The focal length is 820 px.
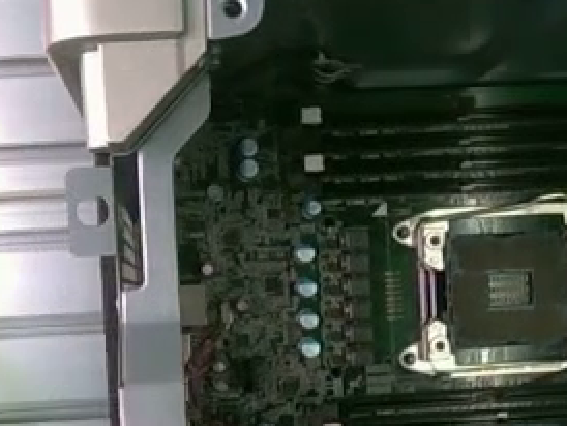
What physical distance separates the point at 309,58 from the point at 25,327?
174mm

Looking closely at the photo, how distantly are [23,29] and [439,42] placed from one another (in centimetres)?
18.7

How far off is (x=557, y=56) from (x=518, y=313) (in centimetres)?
10.9

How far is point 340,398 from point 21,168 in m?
0.178

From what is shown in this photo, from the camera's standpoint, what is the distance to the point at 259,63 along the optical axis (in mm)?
316

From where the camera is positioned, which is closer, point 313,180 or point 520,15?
point 520,15

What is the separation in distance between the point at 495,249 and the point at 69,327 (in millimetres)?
195

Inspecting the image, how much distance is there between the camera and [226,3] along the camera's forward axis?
220mm

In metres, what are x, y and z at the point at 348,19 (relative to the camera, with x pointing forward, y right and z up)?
(0.258, 0.019, 0.057)

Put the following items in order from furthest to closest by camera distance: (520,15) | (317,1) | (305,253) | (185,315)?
(305,253), (185,315), (520,15), (317,1)

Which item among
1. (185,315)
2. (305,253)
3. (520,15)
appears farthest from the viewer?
(305,253)

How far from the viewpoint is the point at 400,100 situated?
1.224 feet

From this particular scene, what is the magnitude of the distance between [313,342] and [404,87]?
0.388 feet

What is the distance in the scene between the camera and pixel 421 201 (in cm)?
37.2

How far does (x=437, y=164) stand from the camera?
374 mm

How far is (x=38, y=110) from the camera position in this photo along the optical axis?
1.227ft

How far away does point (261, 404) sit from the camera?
354mm

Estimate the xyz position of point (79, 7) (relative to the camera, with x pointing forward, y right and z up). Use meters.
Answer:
(0.213, -0.052, 0.052)

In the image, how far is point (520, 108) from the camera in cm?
38.0

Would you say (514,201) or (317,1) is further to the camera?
(514,201)

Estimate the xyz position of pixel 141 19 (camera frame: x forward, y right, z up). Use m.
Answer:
(0.213, -0.036, 0.049)

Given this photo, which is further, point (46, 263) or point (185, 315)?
point (46, 263)

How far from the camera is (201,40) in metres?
0.217
